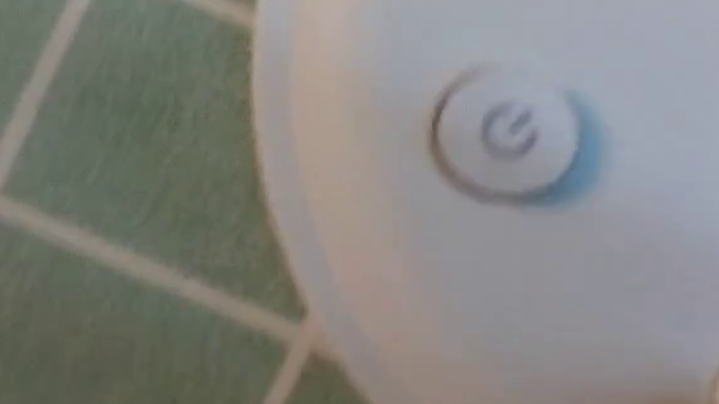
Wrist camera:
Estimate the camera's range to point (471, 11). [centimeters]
12.5 centimeters

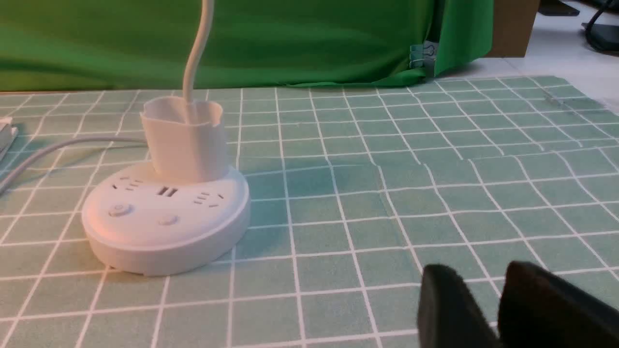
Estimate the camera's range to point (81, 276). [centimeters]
32.8 centimeters

